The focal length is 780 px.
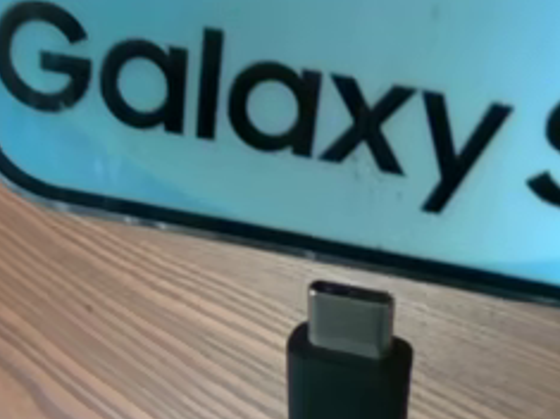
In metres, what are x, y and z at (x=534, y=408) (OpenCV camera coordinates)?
(0.111, 0.086, 0.321)

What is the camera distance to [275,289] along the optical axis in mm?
411

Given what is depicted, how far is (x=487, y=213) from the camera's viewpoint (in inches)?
2.40

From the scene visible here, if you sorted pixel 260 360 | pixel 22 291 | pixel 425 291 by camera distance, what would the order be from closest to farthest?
pixel 425 291 < pixel 260 360 < pixel 22 291

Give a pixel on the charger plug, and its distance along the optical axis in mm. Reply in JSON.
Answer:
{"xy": [349, 405], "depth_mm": 82}

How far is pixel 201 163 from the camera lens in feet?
0.22

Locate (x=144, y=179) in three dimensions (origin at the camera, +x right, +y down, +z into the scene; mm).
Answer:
(-11, -2, 68)

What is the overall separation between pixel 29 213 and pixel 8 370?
10.5 cm

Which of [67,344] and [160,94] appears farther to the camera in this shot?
[67,344]

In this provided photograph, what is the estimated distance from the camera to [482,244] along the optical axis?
62 millimetres

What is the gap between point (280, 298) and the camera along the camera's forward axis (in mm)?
408

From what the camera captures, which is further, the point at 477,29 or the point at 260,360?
the point at 260,360

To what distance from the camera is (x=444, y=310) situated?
0.35 m

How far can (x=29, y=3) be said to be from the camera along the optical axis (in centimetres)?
6.6

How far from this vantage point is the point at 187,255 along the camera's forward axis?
1.476 ft

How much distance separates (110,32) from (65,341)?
17.77 inches

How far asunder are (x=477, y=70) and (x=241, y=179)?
2.1cm
